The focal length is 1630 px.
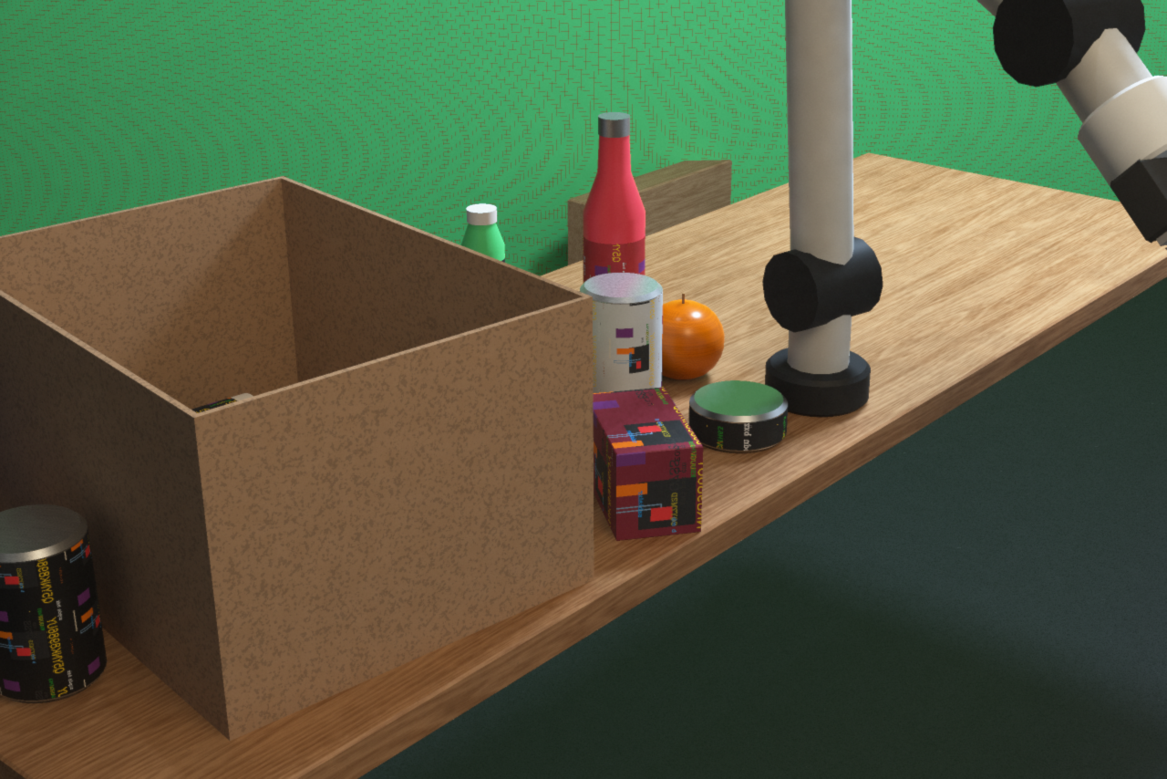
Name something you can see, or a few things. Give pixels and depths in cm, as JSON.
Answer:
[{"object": "can", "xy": [738, 416], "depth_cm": 136.9}]

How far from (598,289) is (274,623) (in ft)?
1.749

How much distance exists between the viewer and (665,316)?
150.0cm

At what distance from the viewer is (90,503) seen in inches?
42.70

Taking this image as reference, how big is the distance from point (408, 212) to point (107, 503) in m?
3.026

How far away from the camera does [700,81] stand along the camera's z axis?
12.979 feet

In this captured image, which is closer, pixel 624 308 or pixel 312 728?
pixel 312 728

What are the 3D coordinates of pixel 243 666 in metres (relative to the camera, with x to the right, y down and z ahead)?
(-0.209, 0.170, 0.998)

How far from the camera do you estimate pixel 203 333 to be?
137.0 cm

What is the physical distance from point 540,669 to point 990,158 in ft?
7.162

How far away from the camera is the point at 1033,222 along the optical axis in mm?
1974

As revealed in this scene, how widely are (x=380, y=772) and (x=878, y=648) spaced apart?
2.626 feet

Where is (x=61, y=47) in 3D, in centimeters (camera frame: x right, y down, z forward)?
(-123.0, -80.5, 383.0)

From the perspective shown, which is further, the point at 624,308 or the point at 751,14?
the point at 751,14

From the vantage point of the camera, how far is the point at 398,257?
126.6cm

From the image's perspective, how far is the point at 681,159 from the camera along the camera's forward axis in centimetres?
403.0

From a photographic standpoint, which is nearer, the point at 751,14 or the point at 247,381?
the point at 247,381

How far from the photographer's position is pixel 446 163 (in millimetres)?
3997
